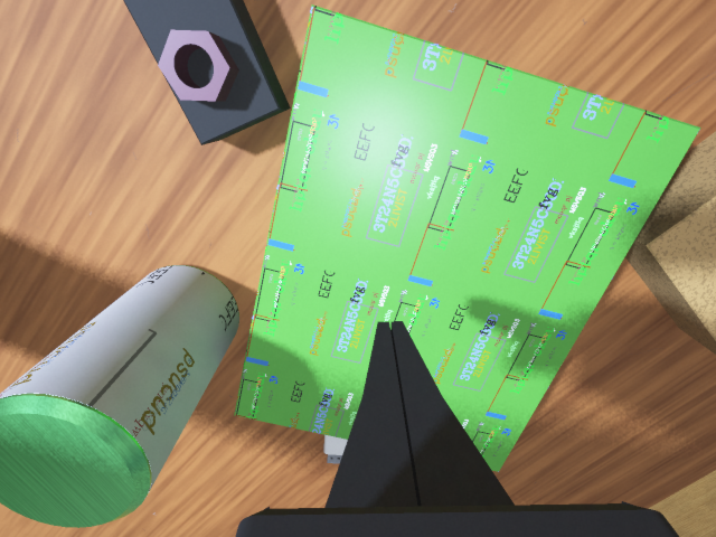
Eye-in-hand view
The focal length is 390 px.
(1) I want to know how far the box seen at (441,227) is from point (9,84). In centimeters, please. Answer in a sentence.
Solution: I'd say 23.4 centimeters.
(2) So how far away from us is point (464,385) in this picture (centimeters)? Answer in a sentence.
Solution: I'd say 22.3 centimeters.
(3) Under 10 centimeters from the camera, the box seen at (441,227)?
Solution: Nope
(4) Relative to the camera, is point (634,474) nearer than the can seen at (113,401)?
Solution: Nope
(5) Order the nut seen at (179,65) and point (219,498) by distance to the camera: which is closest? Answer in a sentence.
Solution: The nut seen at (179,65) is nearer.
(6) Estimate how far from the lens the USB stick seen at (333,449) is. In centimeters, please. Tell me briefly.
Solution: Looks like 28.6 centimeters.
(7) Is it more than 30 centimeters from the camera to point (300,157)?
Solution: Nope
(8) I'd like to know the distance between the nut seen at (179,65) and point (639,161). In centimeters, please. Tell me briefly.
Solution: approx 20.4 centimeters
